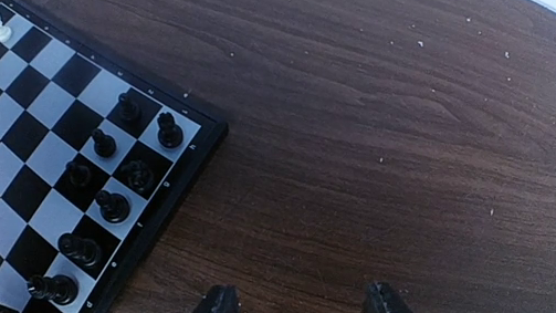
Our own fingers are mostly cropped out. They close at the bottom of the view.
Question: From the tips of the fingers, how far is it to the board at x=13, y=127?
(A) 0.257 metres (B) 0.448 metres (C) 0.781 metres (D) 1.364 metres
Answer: A

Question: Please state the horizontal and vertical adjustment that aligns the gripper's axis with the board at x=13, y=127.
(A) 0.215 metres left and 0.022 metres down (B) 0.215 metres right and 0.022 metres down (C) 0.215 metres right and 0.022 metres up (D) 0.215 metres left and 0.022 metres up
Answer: A

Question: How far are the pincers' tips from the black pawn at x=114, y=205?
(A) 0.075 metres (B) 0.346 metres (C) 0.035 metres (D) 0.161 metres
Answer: D

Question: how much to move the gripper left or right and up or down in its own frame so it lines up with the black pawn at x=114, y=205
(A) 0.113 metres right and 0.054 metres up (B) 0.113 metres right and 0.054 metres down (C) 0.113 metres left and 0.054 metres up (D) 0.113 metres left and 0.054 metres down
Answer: D

